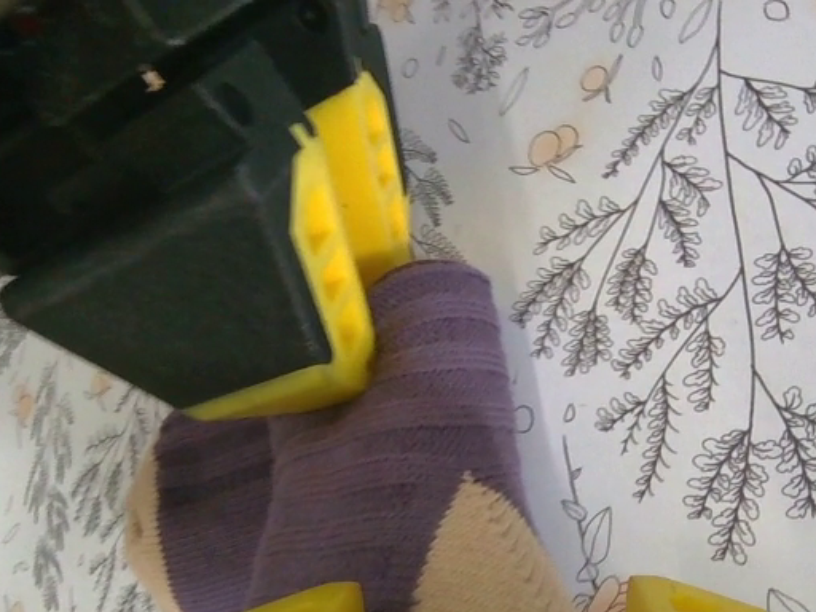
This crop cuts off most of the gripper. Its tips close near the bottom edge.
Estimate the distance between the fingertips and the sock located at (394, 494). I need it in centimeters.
approx. 2.9 cm
